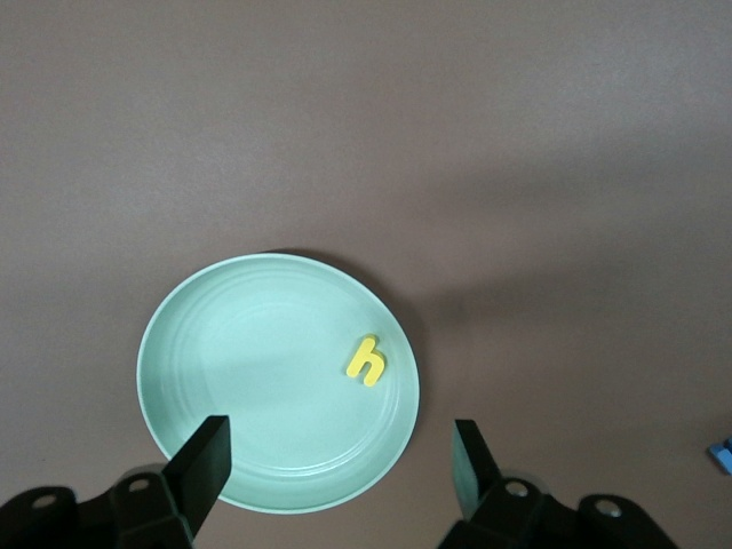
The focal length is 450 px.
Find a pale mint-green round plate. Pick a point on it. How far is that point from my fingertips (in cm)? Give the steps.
Where the fingertips would meet: at (341, 446), depth ≈ 16.4 cm
Pale mint-green round plate: at (253, 342), depth ≈ 32.8 cm
Ahead = object depth - fingertip depth = 32.8 - 16.4 = 16.4 cm
Right of the fingertips ≈ -7.6 cm
Down from the fingertips ≈ -1.5 cm
Distance = √(ahead² + right² + down²) = √(16.4² + (-7.6)² + (-1.5)²) = 18.1 cm
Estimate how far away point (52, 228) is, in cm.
31.6
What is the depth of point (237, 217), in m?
0.312
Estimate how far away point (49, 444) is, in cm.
35.5
